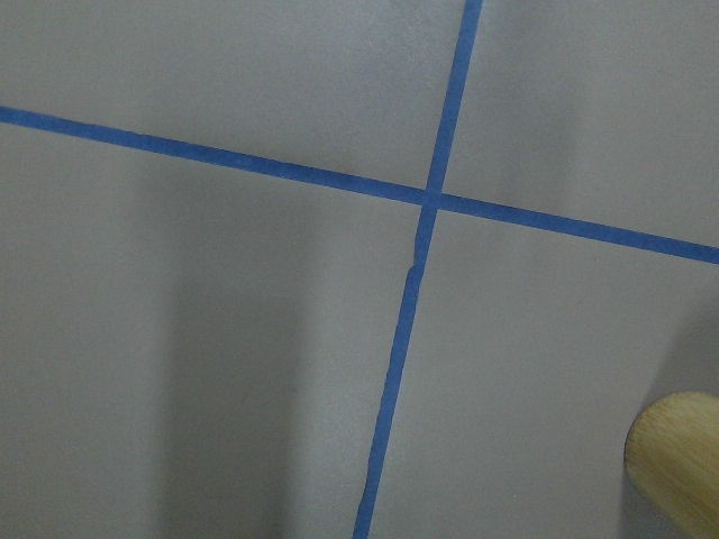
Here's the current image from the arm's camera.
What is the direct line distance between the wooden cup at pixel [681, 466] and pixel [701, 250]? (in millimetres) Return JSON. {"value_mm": 133}
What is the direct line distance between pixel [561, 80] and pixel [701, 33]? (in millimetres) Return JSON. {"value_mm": 89}
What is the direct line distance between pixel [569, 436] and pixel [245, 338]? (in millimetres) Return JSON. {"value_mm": 219}
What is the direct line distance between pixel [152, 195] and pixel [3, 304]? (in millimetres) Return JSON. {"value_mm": 123}
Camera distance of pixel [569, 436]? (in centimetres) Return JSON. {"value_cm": 33.6}
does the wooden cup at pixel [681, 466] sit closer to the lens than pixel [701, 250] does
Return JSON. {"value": true}
